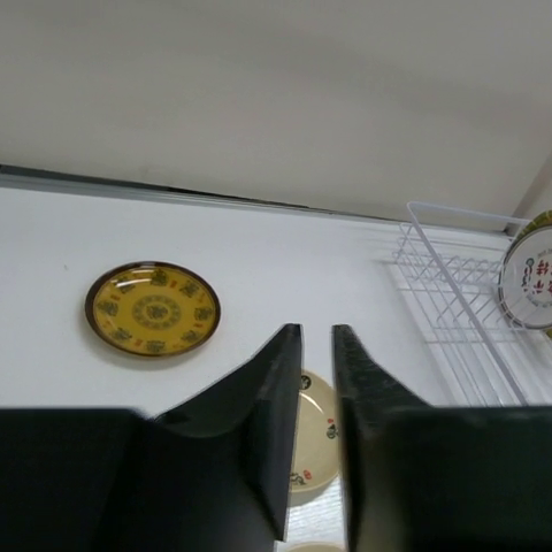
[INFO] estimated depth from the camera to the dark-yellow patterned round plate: 51.1 centimetres.
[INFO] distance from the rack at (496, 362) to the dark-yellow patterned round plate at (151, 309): 49.5 centimetres.
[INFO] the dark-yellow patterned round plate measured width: 14.2 centimetres.
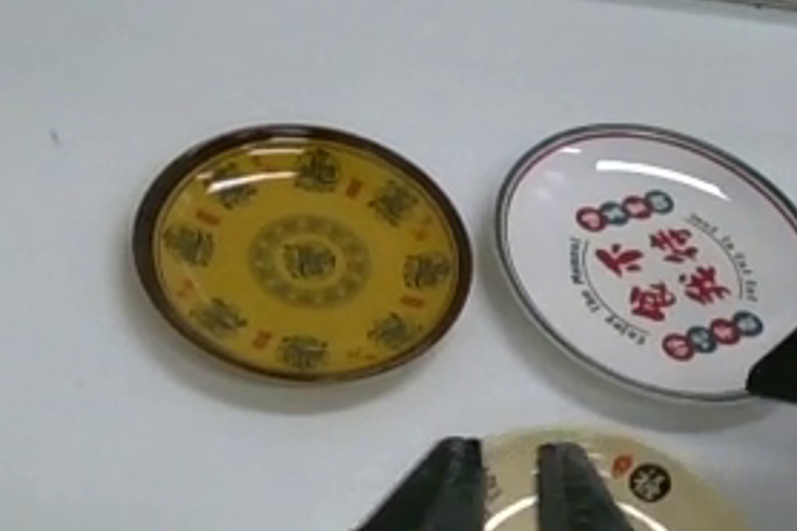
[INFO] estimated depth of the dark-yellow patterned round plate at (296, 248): 50.2 centimetres.
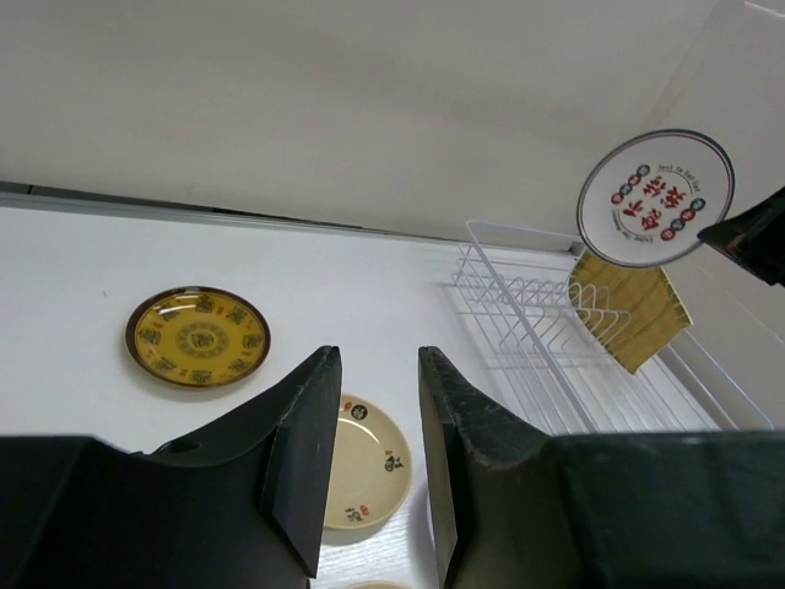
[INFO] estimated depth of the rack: 66.0 centimetres.
